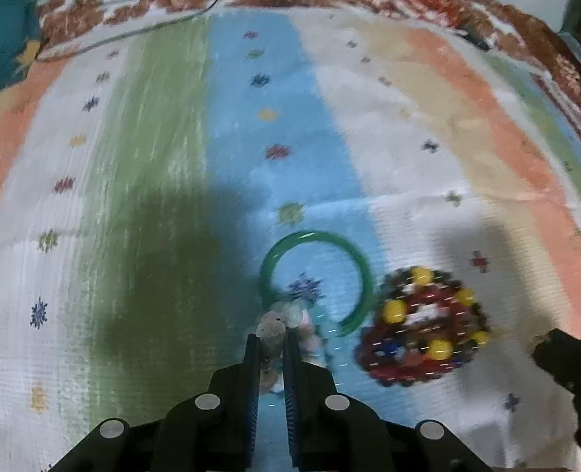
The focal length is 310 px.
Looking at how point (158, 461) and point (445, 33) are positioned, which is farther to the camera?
point (445, 33)

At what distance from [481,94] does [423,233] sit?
31.2 centimetres

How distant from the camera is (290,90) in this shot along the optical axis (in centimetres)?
29.2

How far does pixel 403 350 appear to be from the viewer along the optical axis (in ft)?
0.569

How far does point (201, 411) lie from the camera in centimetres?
6.9

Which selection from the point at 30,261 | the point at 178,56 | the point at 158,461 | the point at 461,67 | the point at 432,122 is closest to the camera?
the point at 158,461

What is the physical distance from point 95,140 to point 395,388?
0.321 m

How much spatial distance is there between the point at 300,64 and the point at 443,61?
0.257 metres

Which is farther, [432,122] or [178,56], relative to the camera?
[178,56]

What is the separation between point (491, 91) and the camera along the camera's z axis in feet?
1.231

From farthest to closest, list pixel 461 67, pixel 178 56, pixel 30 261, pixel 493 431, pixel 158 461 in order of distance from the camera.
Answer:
pixel 461 67, pixel 178 56, pixel 30 261, pixel 493 431, pixel 158 461

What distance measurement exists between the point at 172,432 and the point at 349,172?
0.723 ft

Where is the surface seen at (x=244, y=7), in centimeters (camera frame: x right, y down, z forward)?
(-6.9, -39.7, 41.8)

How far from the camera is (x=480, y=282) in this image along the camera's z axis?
0.204 meters

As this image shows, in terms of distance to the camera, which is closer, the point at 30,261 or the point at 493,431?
the point at 493,431

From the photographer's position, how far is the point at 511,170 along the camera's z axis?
27.7 centimetres

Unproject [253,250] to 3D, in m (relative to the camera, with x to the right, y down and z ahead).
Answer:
(-0.025, 0.010, 0.203)

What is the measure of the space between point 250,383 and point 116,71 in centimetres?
38.7

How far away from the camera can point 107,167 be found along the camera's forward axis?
22.6 cm

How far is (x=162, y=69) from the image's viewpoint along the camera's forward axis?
300 millimetres

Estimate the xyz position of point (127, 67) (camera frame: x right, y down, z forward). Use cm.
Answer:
(-19.5, -21.6, 30.3)

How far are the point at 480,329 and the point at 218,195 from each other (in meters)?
0.213

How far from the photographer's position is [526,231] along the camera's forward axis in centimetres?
23.6
